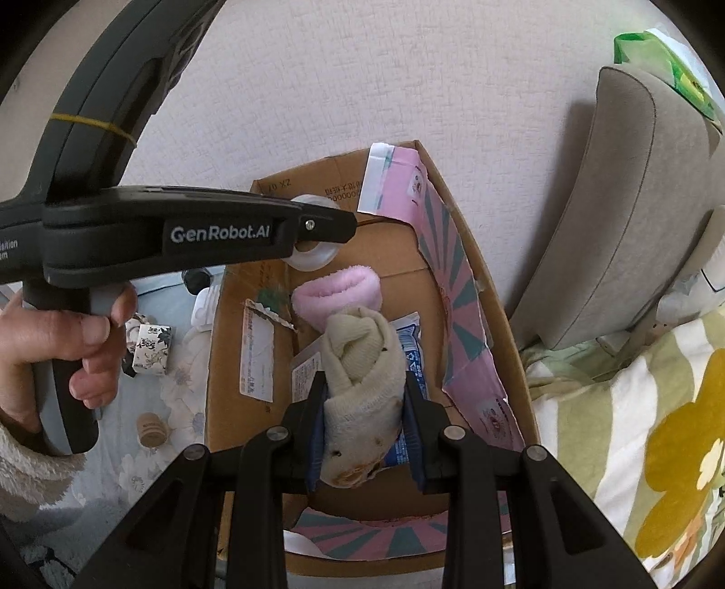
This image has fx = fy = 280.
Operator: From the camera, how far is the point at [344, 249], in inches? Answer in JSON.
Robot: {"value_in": 11.5}
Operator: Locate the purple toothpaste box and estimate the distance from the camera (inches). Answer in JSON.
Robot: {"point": null, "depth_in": null}
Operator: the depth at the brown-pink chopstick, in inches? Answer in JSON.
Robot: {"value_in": null}
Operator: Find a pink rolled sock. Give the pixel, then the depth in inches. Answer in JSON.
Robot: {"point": [337, 290], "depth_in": 8.6}
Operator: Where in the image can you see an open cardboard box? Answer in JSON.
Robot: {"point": [236, 317]}
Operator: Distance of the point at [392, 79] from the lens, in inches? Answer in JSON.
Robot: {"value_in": 7.1}
